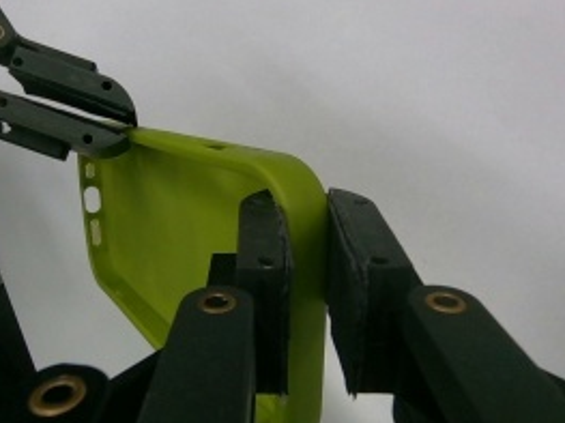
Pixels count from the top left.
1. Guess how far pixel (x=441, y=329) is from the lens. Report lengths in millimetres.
Pixel (x=441, y=329) sits about 64 millimetres away.
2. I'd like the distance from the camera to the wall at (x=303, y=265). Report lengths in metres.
Approximately 0.094 metres.
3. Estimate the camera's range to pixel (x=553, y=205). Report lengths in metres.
Estimated at 0.225 metres.
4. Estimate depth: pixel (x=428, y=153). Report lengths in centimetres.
Maybe 25.2 centimetres.
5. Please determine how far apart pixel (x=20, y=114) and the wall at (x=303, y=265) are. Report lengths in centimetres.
I get 10.3 centimetres.
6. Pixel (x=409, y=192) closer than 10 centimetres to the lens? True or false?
False
